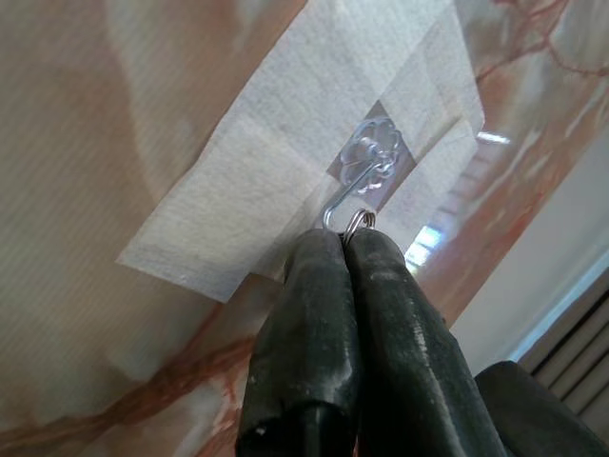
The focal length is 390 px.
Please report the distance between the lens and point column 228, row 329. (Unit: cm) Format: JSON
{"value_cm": 10.5}
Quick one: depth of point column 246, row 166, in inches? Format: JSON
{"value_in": 3.2}
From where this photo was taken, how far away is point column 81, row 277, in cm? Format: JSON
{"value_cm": 7.3}
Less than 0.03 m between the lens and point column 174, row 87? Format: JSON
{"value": false}
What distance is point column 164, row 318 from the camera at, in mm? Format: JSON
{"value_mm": 89}
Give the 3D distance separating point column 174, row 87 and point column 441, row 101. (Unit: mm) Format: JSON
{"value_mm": 80}
